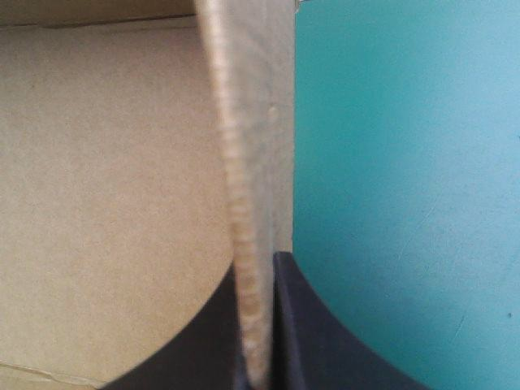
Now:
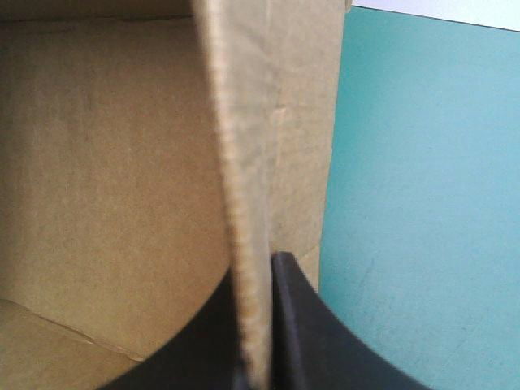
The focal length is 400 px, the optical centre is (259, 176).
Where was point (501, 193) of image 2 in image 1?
[445, 108]
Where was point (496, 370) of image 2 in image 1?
[446, 231]
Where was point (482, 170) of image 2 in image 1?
[430, 95]
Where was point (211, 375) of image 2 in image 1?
on the gripper
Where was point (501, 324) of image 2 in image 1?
[448, 199]
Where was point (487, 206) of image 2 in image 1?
[435, 120]
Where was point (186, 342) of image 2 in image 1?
on the gripper
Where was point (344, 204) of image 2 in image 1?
[332, 144]
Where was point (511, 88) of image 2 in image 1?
[450, 28]
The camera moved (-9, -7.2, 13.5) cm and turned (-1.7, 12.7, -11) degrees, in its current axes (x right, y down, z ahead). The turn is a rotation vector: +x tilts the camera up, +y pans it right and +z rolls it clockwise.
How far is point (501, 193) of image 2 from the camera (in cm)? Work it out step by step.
In image 1: (445, 108)
Lens distortion: small
With the camera's turn undone = (445, 108) rotated by (1.7, -12.7, 11) degrees = (356, 127)
Shift in x = 356 - 501 = -145 px
Pixels from centre = 356 - 259 = 97 px
Depth = (focal length * move right - pixels from centre * move ahead) / shift = (400 * (-9) - 97 * 13.5) / (-145) = (-3600 - 1309.5) / (-145) = -4909.5 / (-145) = 33.9 cm
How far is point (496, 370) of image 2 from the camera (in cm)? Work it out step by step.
In image 1: (446, 231)
Lens distortion: small
With the camera's turn undone = (446, 231) rotated by (1.7, -12.7, 11) degrees = (335, 240)
Shift in x = 335 - 496 = -161 px
Pixels from centre = 335 - 259 = 76 px
Depth = (focal length * move right - pixels from centre * move ahead) / shift = (400 * (-9) - 76 * 13.5) / (-161) = (-3600 - 1026) / (-161) = -4626 / (-161) = 28.7 cm
